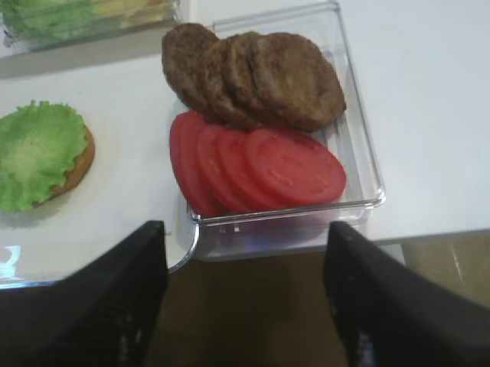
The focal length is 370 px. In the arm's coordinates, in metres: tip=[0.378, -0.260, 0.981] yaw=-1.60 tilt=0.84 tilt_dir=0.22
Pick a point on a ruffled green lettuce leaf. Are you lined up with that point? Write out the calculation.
Ruffled green lettuce leaf: at (34, 153)
Going straight down, the gripper lands at: (305, 298)
Error right in the picture ≈ -0.234 m
Error up in the picture ≈ 0.129 m
Picture right, in the arm's axes = (cos(yaw), sin(yaw)) = (cos(-1.60), sin(-1.60)) = (-0.029, -1.000)
Picture up, in the arm's axes = (-sin(yaw), cos(yaw)) = (1.000, -0.029)
Move = error right · picture right + error up · picture up = -0.234 · (-0.029, -1.000) + 0.129 · (1.000, -0.029) = (0.136, 0.230) m
Goal = tip + move = (0.378, -0.260) + (0.136, 0.230) = (0.514, -0.030) m
Length of the move = √(0.136² + 0.230²) = 0.267 m
Lined up (within 0.02 m)? 0.267 ≥ 0.02, so no
